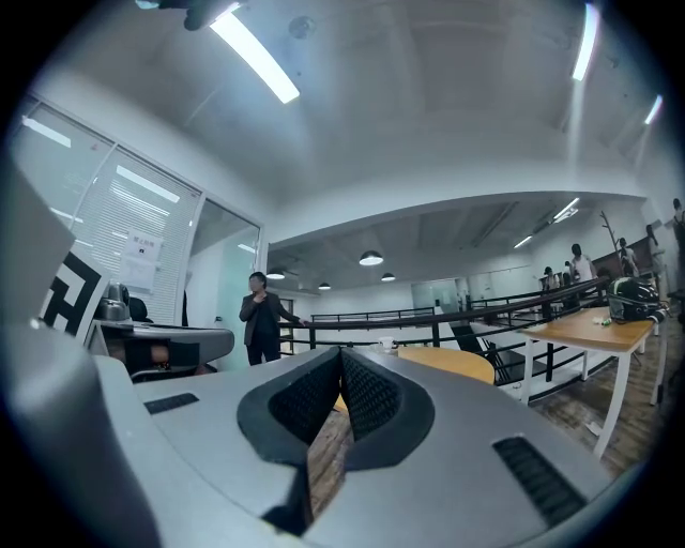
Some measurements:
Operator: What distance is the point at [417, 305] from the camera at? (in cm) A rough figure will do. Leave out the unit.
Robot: 579
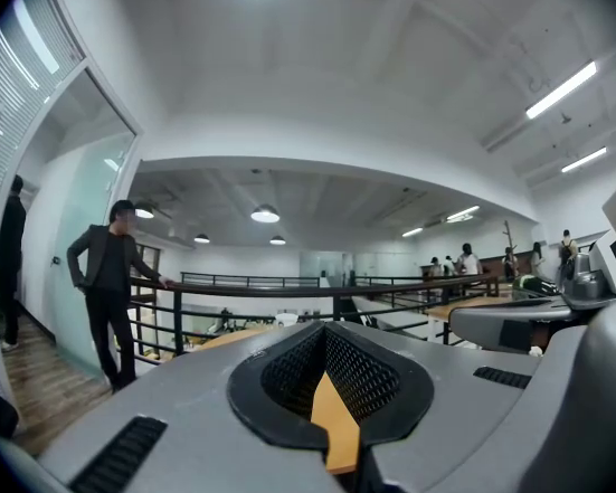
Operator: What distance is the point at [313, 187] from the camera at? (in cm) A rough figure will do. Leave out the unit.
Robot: 434
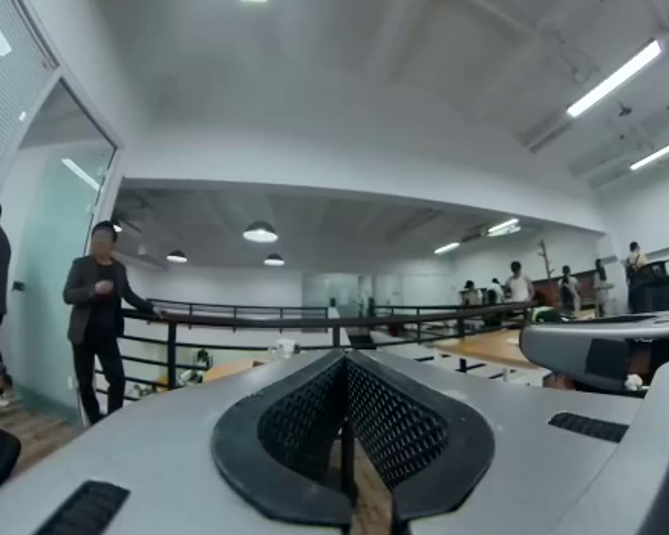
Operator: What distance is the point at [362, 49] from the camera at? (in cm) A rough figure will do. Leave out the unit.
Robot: 189
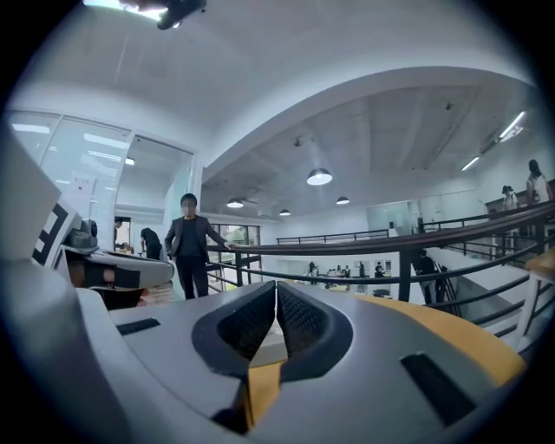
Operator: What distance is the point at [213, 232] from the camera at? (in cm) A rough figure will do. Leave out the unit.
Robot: 144
